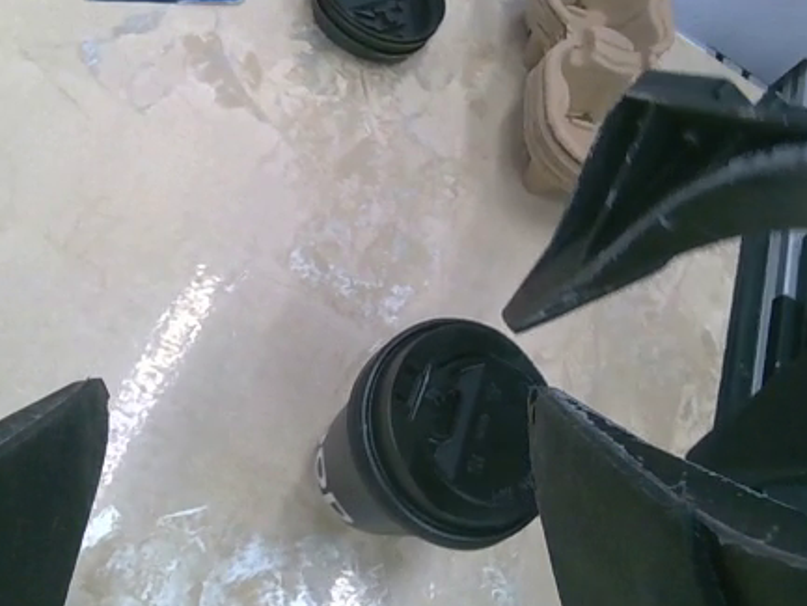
**Quick one: lateral offset from the jaws to the black lid @ [377, 2]? Measure in inches. Count left as positive.**
-1

**Along the approach vector, what's the offset from the TCP to the black lid @ [377, 2]? Measure in inches.**
15

